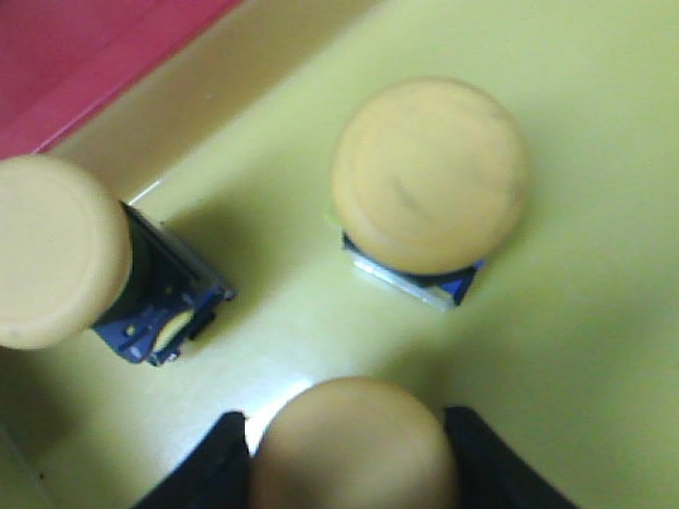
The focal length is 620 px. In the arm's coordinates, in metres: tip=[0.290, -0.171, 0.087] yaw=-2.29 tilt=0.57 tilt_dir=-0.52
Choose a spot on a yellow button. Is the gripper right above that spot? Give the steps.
Yellow button: pixel (355, 490)
Where the gripper would land: (360, 459)
Error right in the picture ≈ 0.001 m
Error up in the picture ≈ -0.003 m
Picture right, in the arm's axes = (cos(yaw), sin(yaw)) = (cos(-2.29), sin(-2.29)) = (-0.659, -0.752)
Picture up, in the arm's axes = (-sin(yaw), cos(yaw)) = (0.752, -0.659)
Move = error right · picture right + error up · picture up = 0.001 · (-0.659, -0.752) + (-0.003) · (0.752, -0.659) = (-0.003, 0.001) m
Target = tip + move = (0.290, -0.171) + (-0.003, 0.001) = (0.287, -0.170) m
Length of the move = √((-0.003)² + 0.001²) = 0.003 m
Lined up (within 0.02 m)? 0.003 < 0.02, so yes
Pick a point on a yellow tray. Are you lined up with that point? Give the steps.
Yellow tray: pixel (614, 329)
Where the gripper would land: (360, 459)
Error right in the picture ≈ 0.066 m
Error up in the picture ≈ 0.031 m
Picture right, in the arm's axes = (cos(yaw), sin(yaw)) = (cos(-2.29), sin(-2.29)) = (-0.659, -0.752)
Picture up, in the arm's axes = (-sin(yaw), cos(yaw)) = (0.752, -0.659)
Move = error right · picture right + error up · picture up = 0.066 · (-0.659, -0.752) + 0.031 · (0.752, -0.659) = (-0.020, -0.070) m
Target = tip + move = (0.290, -0.171) + (-0.020, -0.070) = (0.270, -0.241) m
Length of the move = √((-0.020)² + (-0.070)²) = 0.073 m
Lined up (within 0.02 m)? 0.073 ≥ 0.02, so no
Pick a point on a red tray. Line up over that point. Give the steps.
Red tray: pixel (59, 65)
Where the gripper would land: (360, 459)
Error right in the picture ≈ -0.106 m
Error up in the picture ≈ 0.126 m
Picture right, in the arm's axes = (cos(yaw), sin(yaw)) = (cos(-2.29), sin(-2.29)) = (-0.659, -0.752)
Picture up, in the arm's axes = (-sin(yaw), cos(yaw)) = (0.752, -0.659)
Move = error right · picture right + error up · picture up = -0.106 · (-0.659, -0.752) + 0.126 · (0.752, -0.659) = (0.165, -0.003) m
Target = tip + move = (0.290, -0.171) + (0.165, -0.003) = (0.455, -0.174) m
Length of the move = √(0.165² + (-0.003)²) = 0.165 m
Lined up to begin with (within 0.02 m)? 0.165 ≥ 0.02, so no
